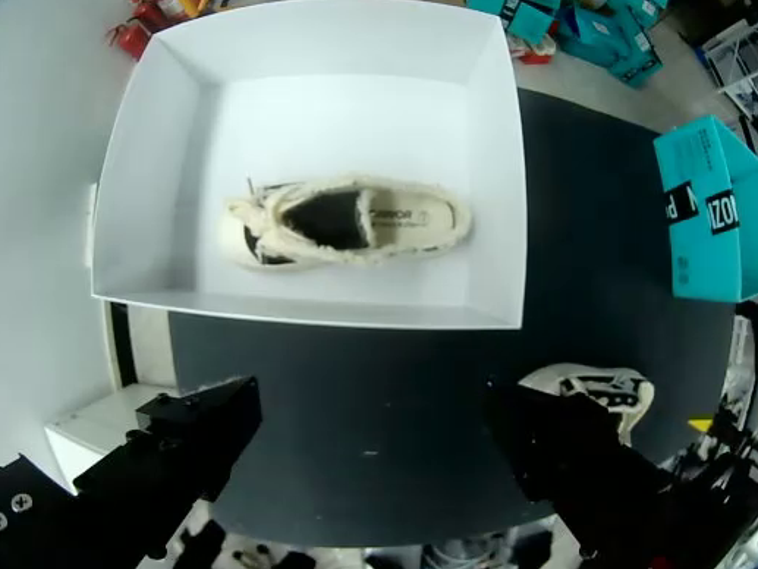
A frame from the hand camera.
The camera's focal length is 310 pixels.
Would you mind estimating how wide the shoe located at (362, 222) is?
~0.07 m
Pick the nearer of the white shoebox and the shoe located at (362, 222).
The shoe
